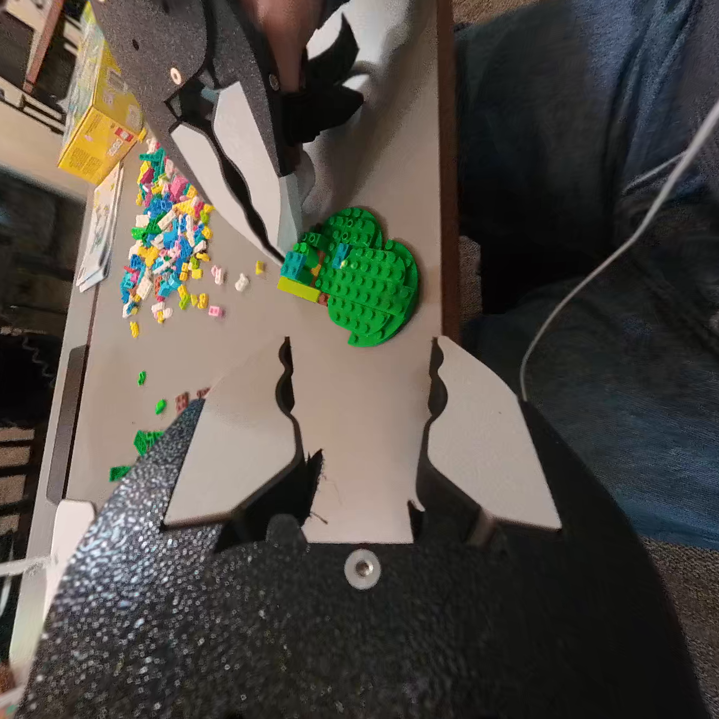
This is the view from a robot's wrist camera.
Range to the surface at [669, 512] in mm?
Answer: 178mm
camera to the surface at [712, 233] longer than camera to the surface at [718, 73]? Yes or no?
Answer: yes
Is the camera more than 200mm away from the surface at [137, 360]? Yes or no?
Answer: yes
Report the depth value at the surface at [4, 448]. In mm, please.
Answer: 2886mm
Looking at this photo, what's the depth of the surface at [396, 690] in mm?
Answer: 38mm
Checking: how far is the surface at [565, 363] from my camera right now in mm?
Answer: 198mm
